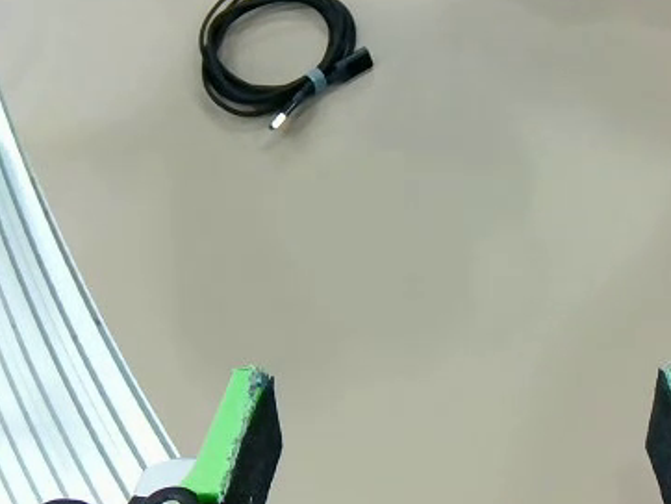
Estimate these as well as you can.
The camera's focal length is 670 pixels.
<question>Answer this for the image: the spot at pixel (453, 254) closer to the camera than the spot at pixel (73, 273)?
1: Yes
2: No</question>
<answer>1</answer>
<question>Tell me the distance from the camera to the spot at pixel (121, 295).
1: 49.0 centimeters
2: 94.2 centimeters</question>
<answer>1</answer>
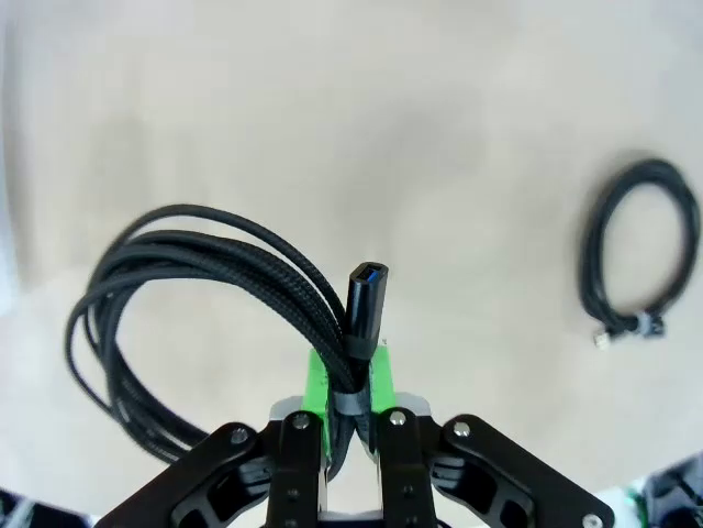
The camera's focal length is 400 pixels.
<question>Answer this for the image: the spot at pixel (580, 260) closer to the camera than the spot at pixel (291, 98)?
1: Yes
2: No</question>
<answer>2</answer>
<question>Tell me the distance from the camera to the spot at pixel (367, 350).
1: 18.9 centimeters
2: 13.4 centimeters
3: 26.8 centimeters</question>
<answer>2</answer>
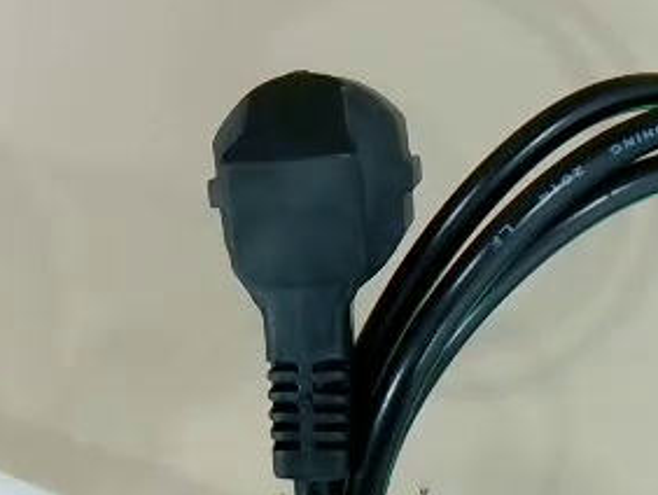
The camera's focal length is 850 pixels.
<question>Answer this for the image: the spot at pixel (281, 269) closer to the camera than the spot at pixel (201, 465)?
1: No
2: Yes</question>
<answer>2</answer>
<question>Tell me the distance from the camera to the spot at pixel (388, 344).
1: 5.6 centimeters
2: 13.5 centimeters
3: 8.7 centimeters
4: 3.6 centimeters</question>
<answer>2</answer>
